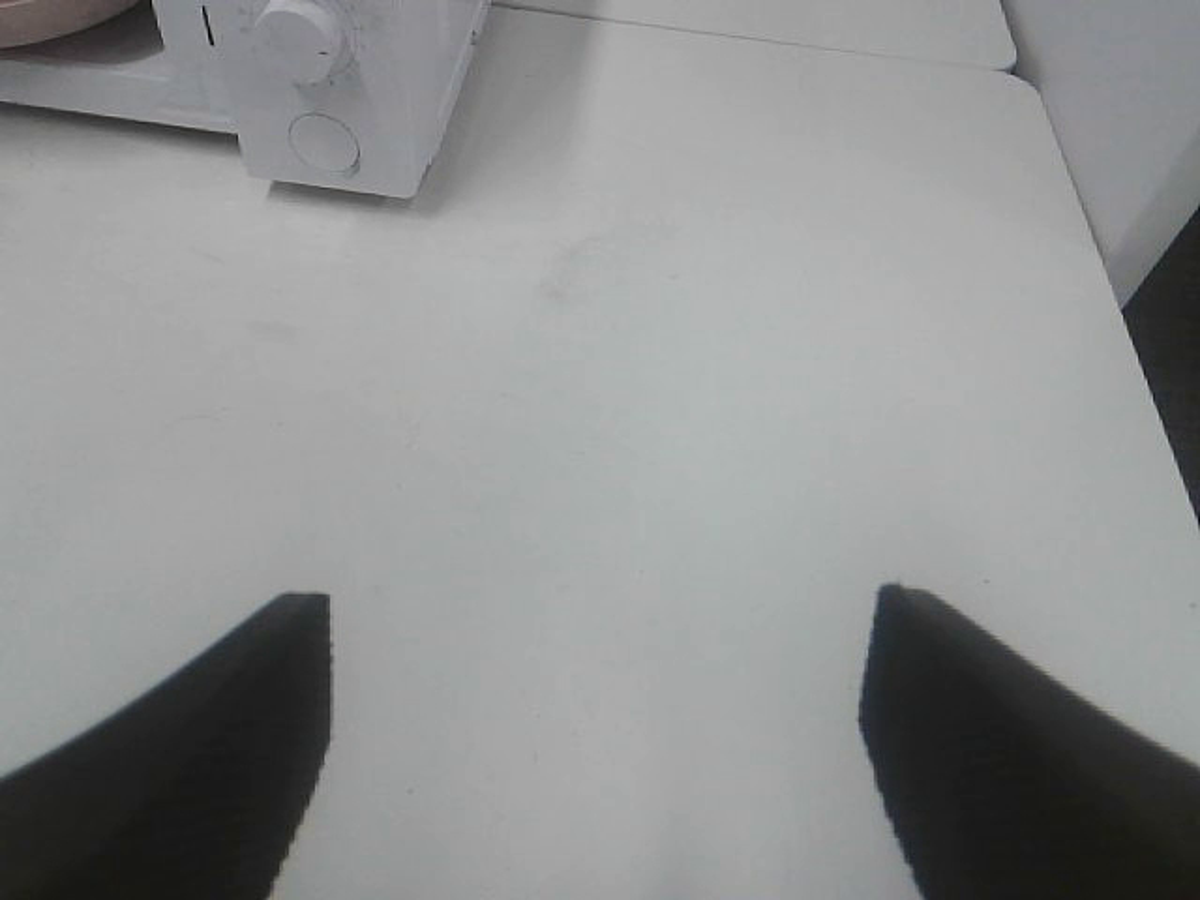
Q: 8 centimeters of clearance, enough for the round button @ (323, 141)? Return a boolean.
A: true
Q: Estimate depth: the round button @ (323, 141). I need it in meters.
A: 0.49 meters
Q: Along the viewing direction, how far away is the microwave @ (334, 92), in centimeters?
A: 46 centimeters
